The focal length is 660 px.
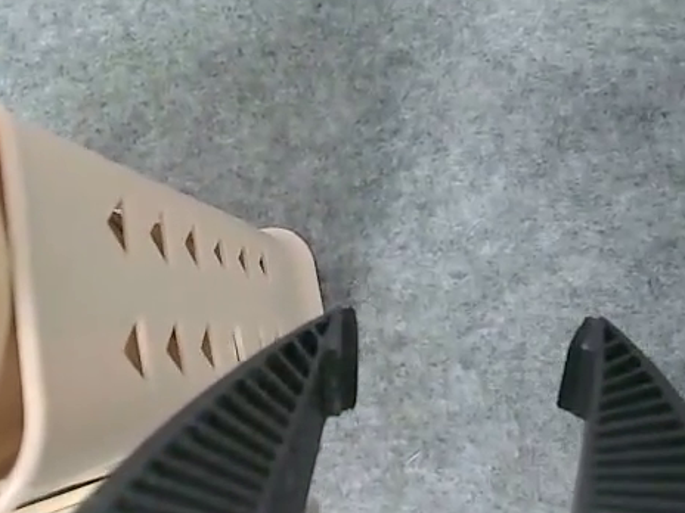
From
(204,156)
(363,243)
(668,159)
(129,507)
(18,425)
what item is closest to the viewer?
(129,507)

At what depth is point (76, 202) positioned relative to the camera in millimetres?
132

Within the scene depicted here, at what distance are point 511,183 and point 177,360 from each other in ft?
0.479

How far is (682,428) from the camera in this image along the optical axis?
9.2 centimetres

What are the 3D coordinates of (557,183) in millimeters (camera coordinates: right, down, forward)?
(81, -27, 243)

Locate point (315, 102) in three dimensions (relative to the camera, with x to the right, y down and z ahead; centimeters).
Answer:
(-1.1, -6.4, 27.7)

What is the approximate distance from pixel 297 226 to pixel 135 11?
129 millimetres

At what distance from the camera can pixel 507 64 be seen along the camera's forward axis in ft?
0.835

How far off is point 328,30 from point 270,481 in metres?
0.226

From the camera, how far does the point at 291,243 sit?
0.877 ft

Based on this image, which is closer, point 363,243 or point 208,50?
point 363,243

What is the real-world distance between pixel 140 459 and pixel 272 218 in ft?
0.618

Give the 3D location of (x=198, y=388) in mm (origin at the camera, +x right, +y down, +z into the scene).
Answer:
(-33, 31, 163)

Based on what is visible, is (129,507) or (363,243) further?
(363,243)

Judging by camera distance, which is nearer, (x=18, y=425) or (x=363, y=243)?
(x=18, y=425)

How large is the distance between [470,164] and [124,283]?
0.151 metres

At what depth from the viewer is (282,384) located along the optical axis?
11.4 cm

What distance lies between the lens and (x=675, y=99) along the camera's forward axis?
23.4 cm

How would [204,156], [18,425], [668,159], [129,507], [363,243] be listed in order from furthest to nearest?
[204,156] → [363,243] → [668,159] → [18,425] → [129,507]

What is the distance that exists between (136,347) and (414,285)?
0.439 ft

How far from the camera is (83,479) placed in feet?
0.414

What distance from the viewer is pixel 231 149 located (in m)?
0.286

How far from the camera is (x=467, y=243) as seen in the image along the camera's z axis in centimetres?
25.1
